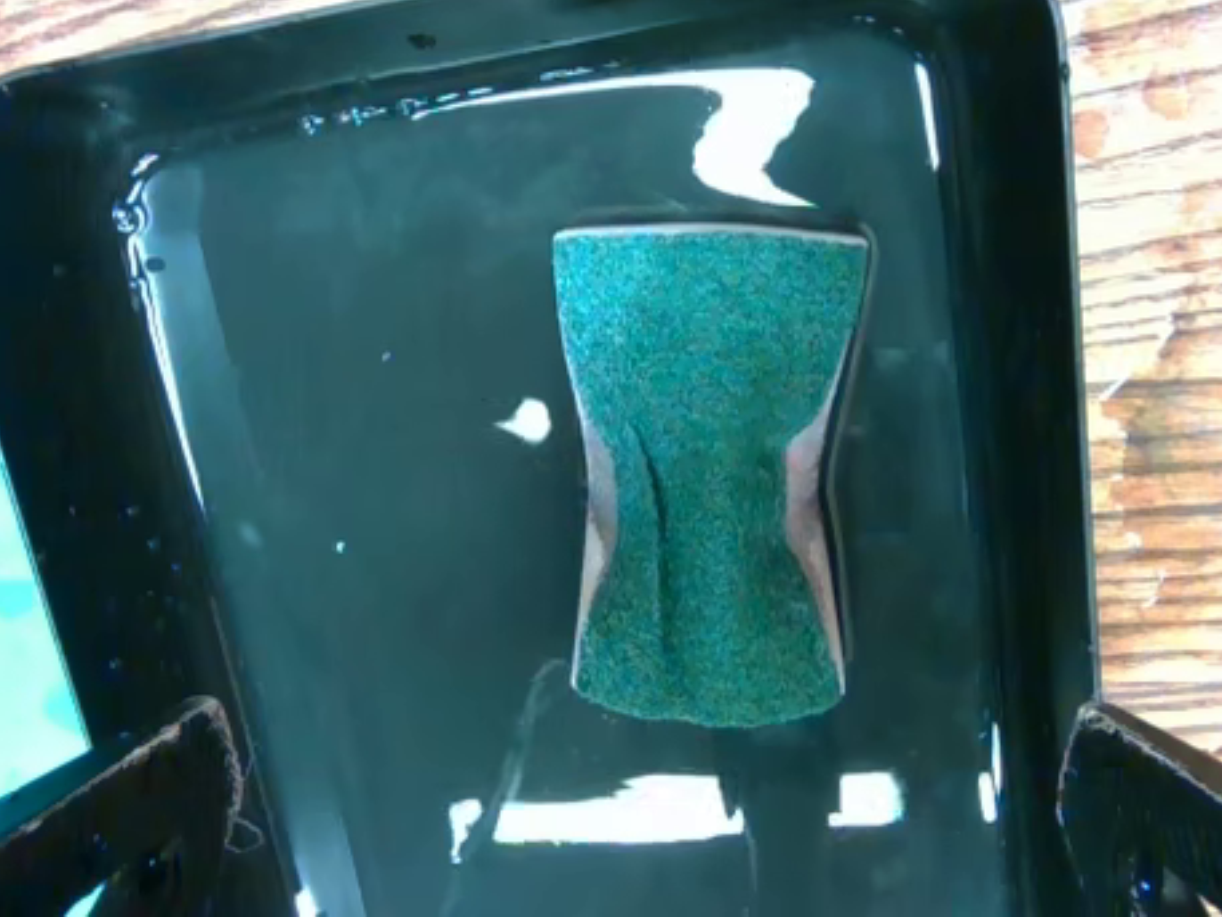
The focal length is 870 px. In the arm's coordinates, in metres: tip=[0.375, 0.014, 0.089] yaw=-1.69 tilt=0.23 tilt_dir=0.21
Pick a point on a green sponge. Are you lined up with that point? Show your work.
Green sponge: pixel (707, 463)
Going straight down, the gripper lands at: (673, 547)
Gap right in the picture: about 0.005 m
Gap up in the picture: about 0.016 m
Picture right, in the arm's axes = (cos(yaw), sin(yaw)) = (cos(-1.69), sin(-1.69)) = (-0.119, -0.993)
Picture up, in the arm's axes = (-sin(yaw), cos(yaw)) = (0.993, -0.119)
Move = gap right * picture right + gap up * picture up = 0.005 * (-0.119, -0.993) + 0.016 * (0.993, -0.119) = (0.015, -0.007) m
Goal = tip + move = (0.375, 0.014) + (0.015, -0.007) = (0.390, 0.007) m
Distance to move = sqrt(0.015^2 + (-0.007)^2) = 0.017 m
Lined up (within 0.02 m)? 0.017 < 0.02, so yes
